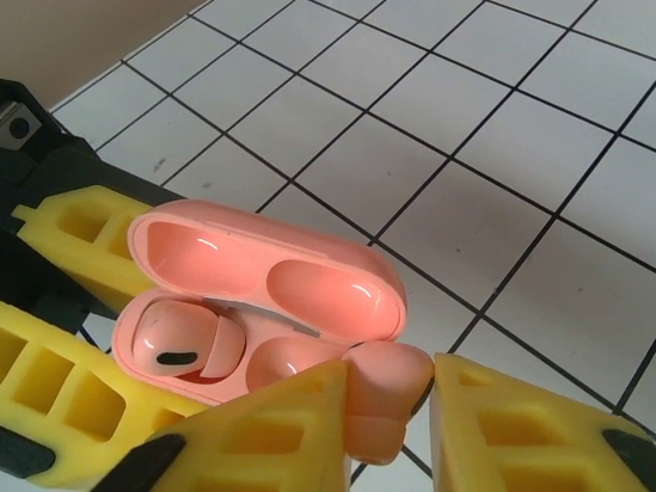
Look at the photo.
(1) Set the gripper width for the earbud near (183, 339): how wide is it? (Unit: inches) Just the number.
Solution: 0.5
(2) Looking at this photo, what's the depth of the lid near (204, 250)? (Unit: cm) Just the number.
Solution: 10.0
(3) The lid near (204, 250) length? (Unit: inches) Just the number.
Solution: 2.3
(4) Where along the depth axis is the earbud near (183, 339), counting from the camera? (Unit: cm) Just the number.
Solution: 9.2
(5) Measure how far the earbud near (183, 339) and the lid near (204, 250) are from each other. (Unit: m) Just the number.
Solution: 0.019
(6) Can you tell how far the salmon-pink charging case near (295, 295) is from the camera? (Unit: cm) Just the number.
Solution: 9.9
